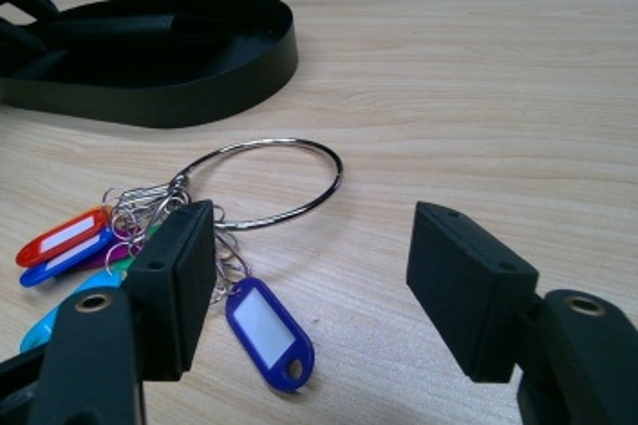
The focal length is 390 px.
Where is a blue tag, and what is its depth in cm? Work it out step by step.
Location: (270, 331)
Endpoints: (246, 350), (293, 318)
Span in pixels = sqrt((293 - 246)**2 + (350 - 318)**2) = 57 px
Physical span ~ 2.1 cm
Depth = focal length * physical span / span in pixels = 390 * 2.1 / 57 = 14.4 cm
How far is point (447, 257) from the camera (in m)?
0.085
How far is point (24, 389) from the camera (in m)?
0.062
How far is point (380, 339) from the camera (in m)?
0.140
